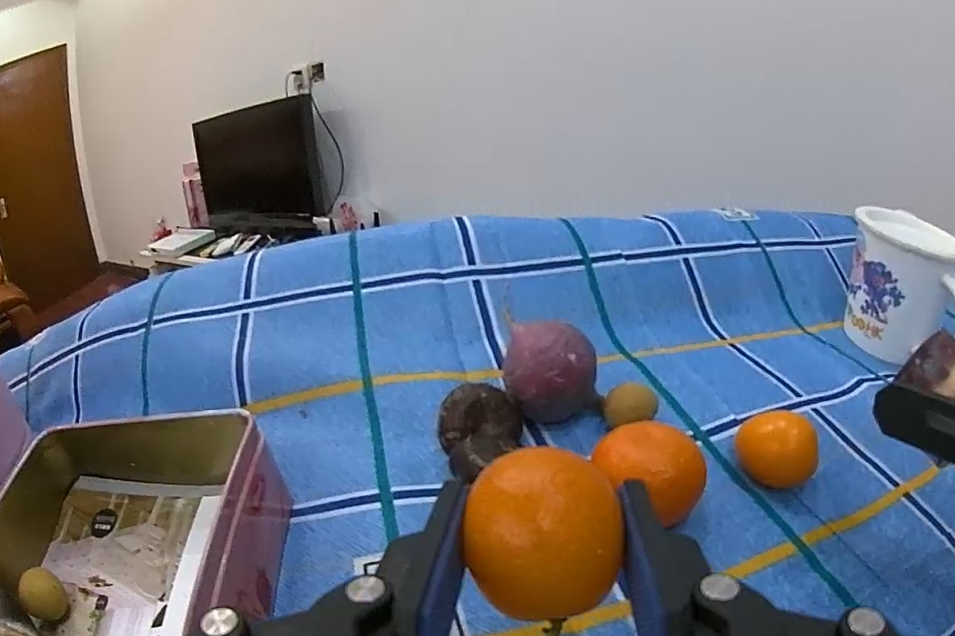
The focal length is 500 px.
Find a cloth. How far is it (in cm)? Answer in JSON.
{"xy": [342, 339], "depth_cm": 27.9}
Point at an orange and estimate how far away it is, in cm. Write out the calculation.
Pixel: (654, 453)
Endpoints: (614, 429), (698, 498)
Size in the image = √((698 − 614)² + (498 − 429)²) = 109 px
True size ≈ 4.4 cm
Depth = focal length × true size / size in the image = 500 × 4.4 / 109 = 20.2 cm
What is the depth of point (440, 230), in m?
0.333
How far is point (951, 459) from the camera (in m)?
0.107
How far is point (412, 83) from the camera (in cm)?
131.1
